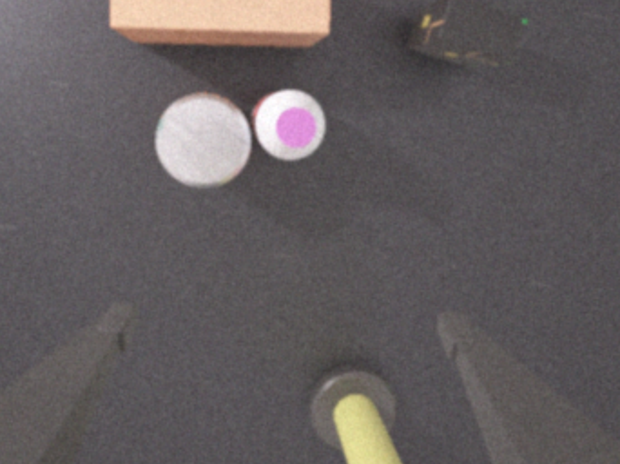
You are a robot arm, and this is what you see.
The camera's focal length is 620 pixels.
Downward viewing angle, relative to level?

76°

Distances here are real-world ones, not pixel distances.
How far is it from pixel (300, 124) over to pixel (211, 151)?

0.076 metres

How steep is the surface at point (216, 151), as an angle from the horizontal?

0°

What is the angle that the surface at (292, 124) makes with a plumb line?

90°

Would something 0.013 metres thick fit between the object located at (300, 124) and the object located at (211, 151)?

no

